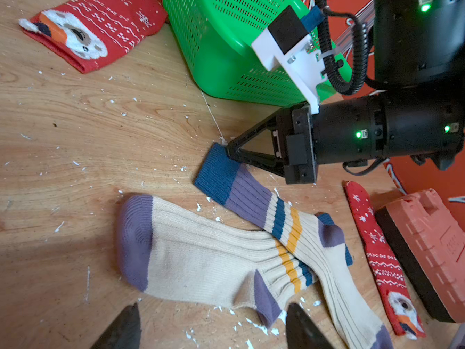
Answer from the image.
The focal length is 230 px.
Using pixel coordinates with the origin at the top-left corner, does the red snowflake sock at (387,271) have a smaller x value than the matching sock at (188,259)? no
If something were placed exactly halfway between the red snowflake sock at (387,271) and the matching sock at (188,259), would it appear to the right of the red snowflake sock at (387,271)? no
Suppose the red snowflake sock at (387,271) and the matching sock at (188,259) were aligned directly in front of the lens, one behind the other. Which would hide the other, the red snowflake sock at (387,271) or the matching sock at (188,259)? the matching sock
